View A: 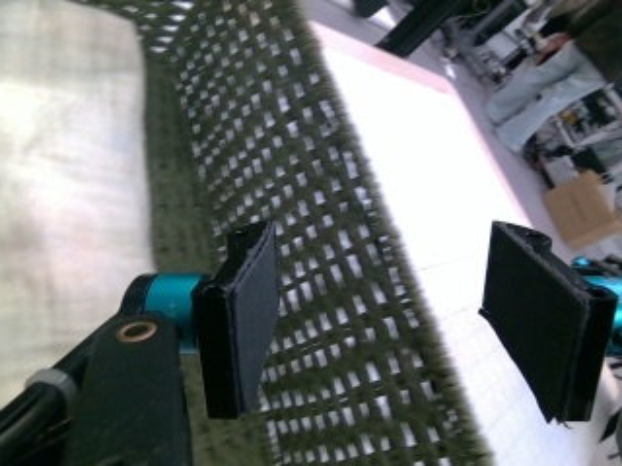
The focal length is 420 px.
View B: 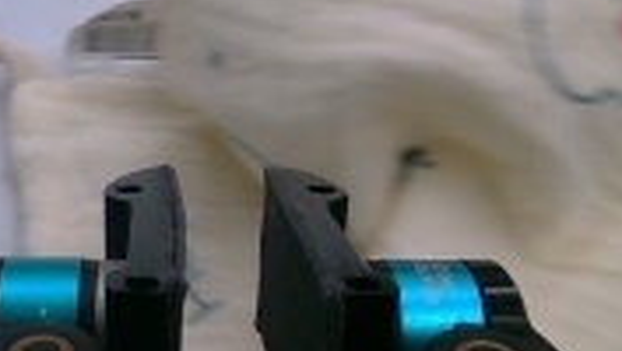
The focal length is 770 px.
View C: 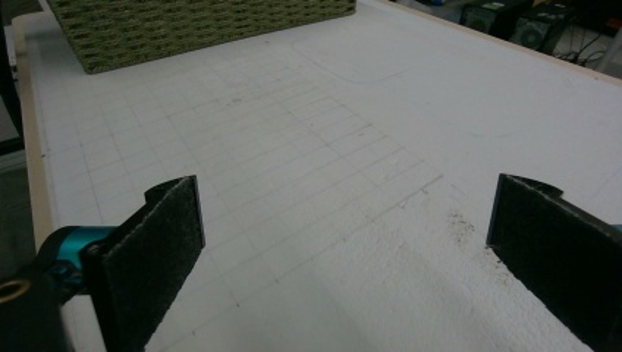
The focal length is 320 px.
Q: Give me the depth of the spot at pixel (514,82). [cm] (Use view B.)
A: 15.1 cm
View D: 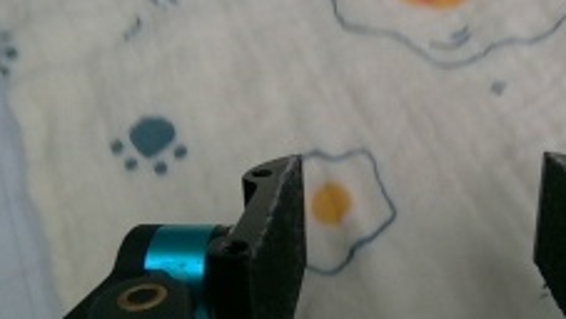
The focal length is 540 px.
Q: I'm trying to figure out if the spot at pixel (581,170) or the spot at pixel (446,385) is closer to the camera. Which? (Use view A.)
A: the spot at pixel (446,385)
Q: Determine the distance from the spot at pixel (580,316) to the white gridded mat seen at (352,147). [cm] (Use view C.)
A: 20.1 cm
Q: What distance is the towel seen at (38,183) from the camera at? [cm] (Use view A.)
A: 17.2 cm
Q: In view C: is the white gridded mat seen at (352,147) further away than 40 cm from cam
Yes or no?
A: no
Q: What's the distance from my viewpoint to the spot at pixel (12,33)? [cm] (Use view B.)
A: 18.8 cm
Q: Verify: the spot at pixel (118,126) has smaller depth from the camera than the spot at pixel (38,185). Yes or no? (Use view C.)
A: no
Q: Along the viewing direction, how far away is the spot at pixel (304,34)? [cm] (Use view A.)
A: 19.1 cm
